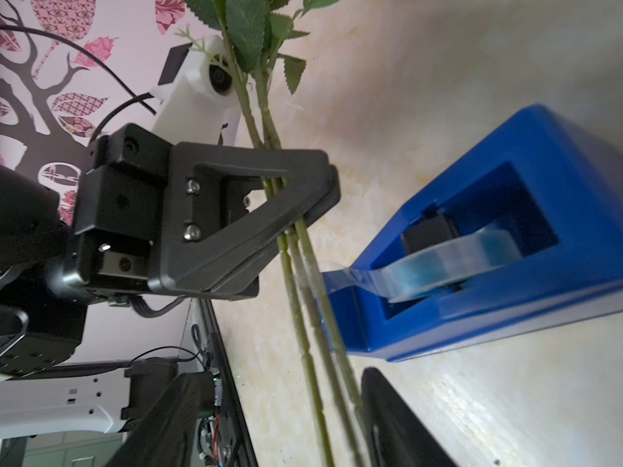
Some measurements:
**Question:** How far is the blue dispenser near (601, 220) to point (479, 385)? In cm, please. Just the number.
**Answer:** 11.8

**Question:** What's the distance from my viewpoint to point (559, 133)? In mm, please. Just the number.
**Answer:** 103

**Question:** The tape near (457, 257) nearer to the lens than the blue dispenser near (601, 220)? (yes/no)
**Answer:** no

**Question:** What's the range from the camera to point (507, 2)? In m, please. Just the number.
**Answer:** 0.183

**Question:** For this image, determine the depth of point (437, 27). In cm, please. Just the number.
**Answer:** 22.0

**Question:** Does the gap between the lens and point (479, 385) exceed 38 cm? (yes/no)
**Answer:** no

